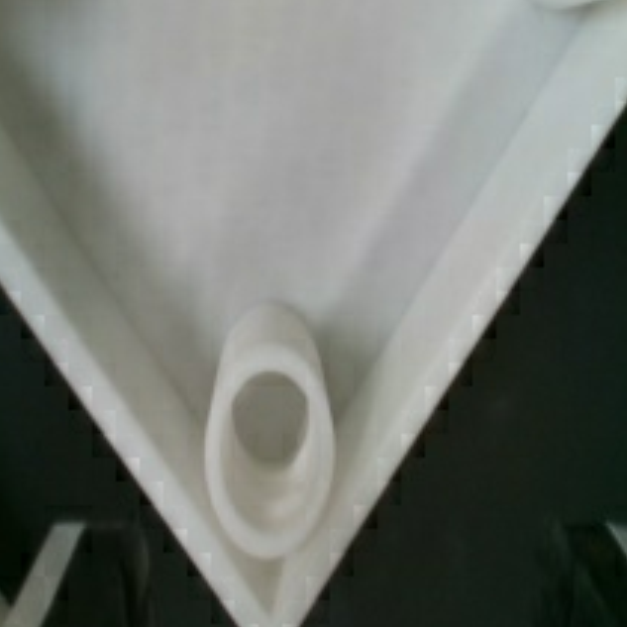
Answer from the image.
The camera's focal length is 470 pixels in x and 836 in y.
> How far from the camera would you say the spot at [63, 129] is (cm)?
Around 12.9 centimetres.
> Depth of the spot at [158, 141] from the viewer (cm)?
I'd say 13.2 centimetres.
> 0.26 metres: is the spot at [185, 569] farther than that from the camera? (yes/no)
No.
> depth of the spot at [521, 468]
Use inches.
The camera is 6.2 inches from the spot at [521, 468].
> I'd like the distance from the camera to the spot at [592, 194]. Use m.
0.147 metres or so.
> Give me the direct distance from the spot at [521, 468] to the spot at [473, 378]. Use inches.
About 1.0 inches, straight-line.
